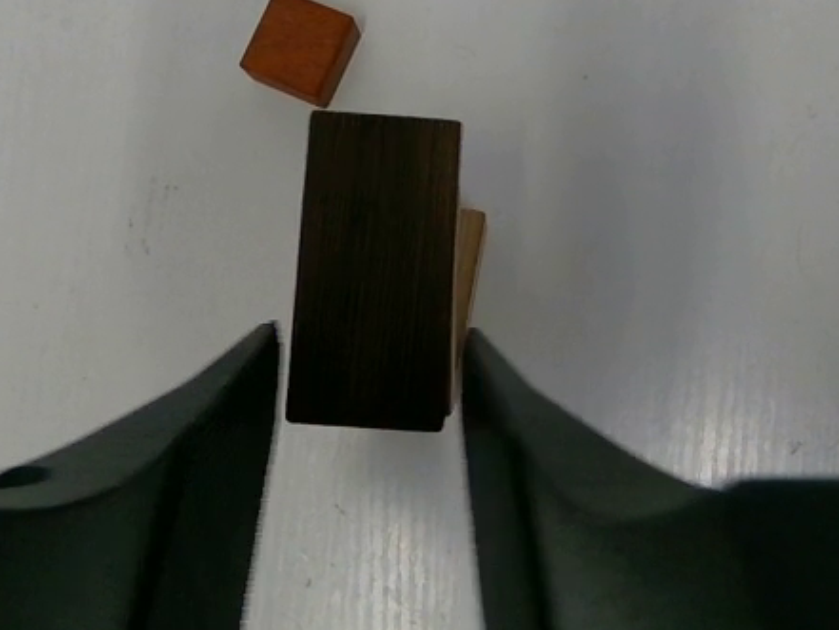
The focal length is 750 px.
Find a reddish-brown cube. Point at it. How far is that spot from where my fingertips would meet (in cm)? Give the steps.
Where the fingertips would meet: pixel (366, 344), depth ≈ 14.9 cm
Reddish-brown cube: pixel (299, 50), depth ≈ 24.4 cm
Forward = object depth - fingertip depth = 24.4 - 14.9 = 9.5 cm
Right of the fingertips ≈ -2.6 cm
Down from the fingertips ≈ -8.5 cm
Distance = √(forward² + right² + down²) = √(9.5² + (-2.6)² + (-8.5)²) = 13.0 cm
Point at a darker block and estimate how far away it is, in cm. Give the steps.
Pixel: (371, 341)
Opposite edges: (366, 427), (390, 116)
Apparent size = √((390 - 366)² + (427 - 116)²) = 312 px
Real size ≈ 5.9 cm
Distance = focal length · real size / apparent size = 750 · 5.9 / 312 = 14.2 cm
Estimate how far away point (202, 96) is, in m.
0.262
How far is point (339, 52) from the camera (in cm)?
24.5
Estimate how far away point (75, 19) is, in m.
0.272
